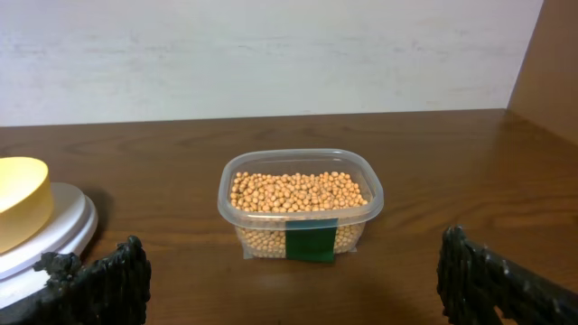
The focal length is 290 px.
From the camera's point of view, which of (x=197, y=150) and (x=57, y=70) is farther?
(x=57, y=70)

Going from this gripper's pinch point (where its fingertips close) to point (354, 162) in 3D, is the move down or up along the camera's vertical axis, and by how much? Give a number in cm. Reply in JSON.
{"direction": "up", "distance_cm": 3.3}

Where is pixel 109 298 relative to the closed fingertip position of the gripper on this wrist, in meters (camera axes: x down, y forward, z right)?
(0.002, -0.017, -0.047)

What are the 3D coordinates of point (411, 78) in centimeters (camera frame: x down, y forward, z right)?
(-17.2, 61.0, 26.2)

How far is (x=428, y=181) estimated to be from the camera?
41.9 centimetres

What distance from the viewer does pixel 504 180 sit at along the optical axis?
42.0 cm

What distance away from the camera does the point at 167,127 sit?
0.576 meters

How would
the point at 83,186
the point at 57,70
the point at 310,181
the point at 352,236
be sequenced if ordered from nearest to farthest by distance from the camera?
the point at 352,236
the point at 310,181
the point at 83,186
the point at 57,70

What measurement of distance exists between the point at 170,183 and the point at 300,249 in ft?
0.750

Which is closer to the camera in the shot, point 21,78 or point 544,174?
point 544,174

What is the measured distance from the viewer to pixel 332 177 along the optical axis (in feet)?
1.087

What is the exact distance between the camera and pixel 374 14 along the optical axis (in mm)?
542

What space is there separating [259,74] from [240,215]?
39.1 centimetres

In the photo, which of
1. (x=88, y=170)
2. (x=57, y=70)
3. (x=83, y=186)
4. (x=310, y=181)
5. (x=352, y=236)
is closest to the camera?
(x=352, y=236)

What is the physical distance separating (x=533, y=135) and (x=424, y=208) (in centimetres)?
35.0

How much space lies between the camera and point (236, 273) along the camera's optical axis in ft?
0.940

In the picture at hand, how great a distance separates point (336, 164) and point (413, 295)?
0.502ft

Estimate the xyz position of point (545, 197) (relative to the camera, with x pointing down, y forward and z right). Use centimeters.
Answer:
(4.8, 38.5, 34.5)

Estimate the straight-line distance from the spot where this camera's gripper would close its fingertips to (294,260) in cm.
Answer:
21.6

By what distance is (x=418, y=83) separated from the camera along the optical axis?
2.023ft

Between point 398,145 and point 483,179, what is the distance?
137mm

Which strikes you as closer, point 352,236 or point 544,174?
point 352,236

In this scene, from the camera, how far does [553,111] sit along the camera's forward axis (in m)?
0.551

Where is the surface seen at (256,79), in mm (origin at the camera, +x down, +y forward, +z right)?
(-161, 581, -58)

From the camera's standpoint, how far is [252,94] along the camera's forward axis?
0.595 meters

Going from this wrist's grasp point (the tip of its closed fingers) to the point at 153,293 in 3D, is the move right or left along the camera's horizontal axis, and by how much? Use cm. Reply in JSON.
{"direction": "left", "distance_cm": 12.2}

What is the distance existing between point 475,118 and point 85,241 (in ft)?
2.293
